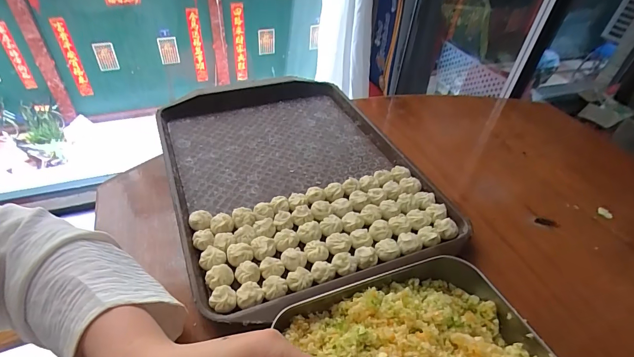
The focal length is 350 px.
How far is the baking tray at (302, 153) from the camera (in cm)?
46.8
